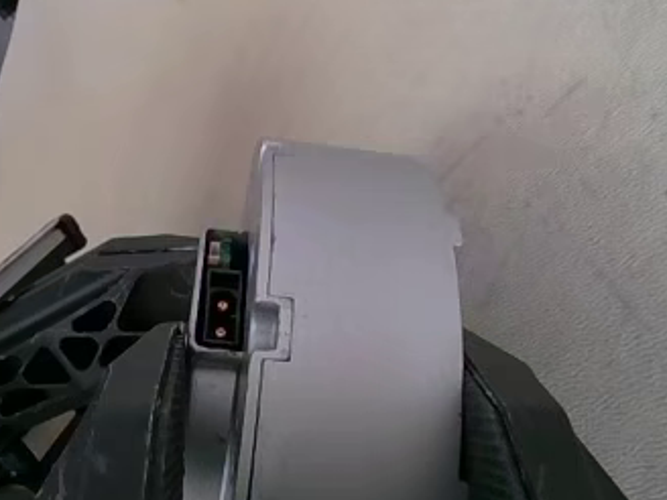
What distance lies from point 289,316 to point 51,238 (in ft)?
0.45

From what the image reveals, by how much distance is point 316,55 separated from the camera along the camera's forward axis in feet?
0.71

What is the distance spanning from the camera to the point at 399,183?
0.10m

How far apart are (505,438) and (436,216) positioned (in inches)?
1.22

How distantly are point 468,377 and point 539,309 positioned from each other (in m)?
0.05

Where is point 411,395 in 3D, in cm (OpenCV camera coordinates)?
(0.8, 1.5, 8.5)

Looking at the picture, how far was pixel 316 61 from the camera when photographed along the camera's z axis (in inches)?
8.44

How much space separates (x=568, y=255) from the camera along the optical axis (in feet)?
0.44

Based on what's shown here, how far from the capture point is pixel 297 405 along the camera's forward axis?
8.4cm

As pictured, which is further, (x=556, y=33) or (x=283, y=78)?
(x=283, y=78)

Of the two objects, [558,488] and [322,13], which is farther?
[322,13]

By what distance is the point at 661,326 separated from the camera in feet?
0.39

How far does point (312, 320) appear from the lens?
0.09 meters

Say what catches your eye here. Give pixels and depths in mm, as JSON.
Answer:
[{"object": "motor housing", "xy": [342, 419], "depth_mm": 84}]

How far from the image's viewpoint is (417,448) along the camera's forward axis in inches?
3.29

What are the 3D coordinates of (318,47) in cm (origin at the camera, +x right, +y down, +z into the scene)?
(-0.4, -5.4, 21.5)

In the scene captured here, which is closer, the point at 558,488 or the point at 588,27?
the point at 558,488
